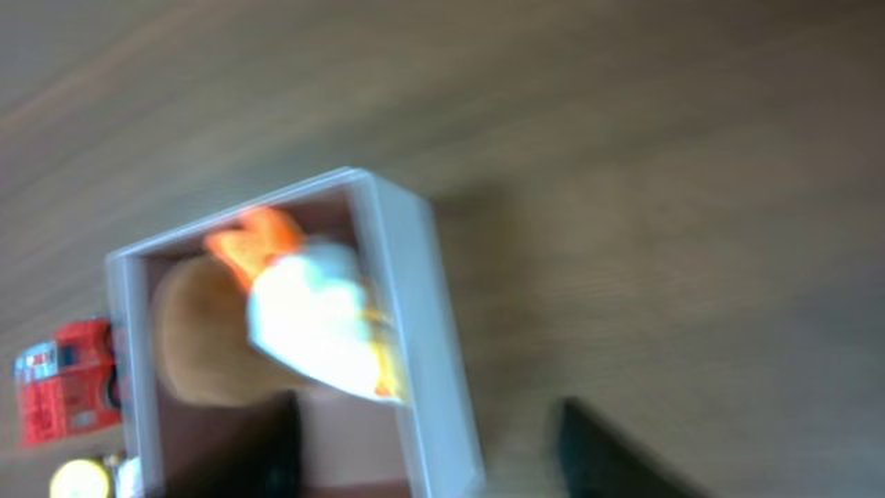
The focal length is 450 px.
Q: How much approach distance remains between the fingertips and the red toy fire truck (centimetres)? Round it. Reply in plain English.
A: Roughly 21cm.
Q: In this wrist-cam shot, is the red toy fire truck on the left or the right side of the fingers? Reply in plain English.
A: The answer is left.
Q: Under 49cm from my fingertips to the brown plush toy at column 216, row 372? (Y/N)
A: Y.
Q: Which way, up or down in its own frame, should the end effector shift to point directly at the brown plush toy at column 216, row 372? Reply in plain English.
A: Move the gripper down.
